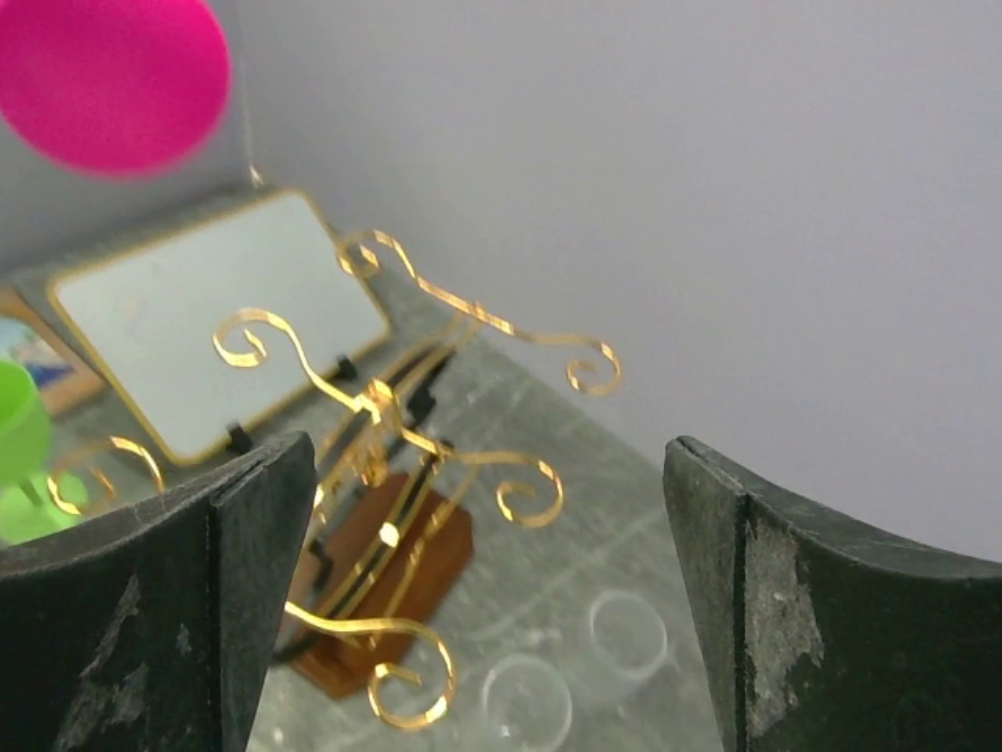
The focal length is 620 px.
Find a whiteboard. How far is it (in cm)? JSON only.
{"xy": [144, 309], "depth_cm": 60.6}
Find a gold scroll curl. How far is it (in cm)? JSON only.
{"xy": [378, 400], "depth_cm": 37.6}
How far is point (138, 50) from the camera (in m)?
0.22
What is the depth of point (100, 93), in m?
0.22
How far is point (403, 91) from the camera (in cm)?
70.9
